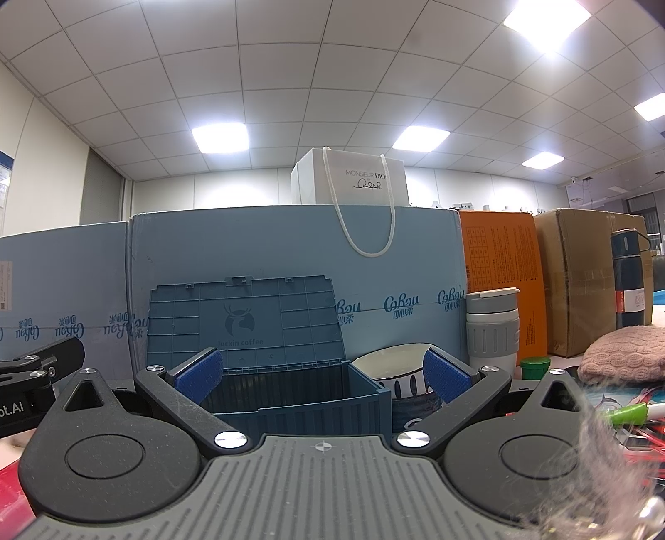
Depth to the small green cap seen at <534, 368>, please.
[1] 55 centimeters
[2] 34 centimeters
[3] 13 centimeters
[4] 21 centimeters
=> [2] 34 centimeters
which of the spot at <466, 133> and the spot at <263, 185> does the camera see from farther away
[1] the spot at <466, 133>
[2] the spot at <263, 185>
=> [2] the spot at <263, 185>
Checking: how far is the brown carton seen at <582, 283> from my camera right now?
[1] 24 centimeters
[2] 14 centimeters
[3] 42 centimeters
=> [3] 42 centimeters
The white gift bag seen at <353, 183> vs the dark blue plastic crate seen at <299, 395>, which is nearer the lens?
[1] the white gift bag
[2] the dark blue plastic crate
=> [2] the dark blue plastic crate
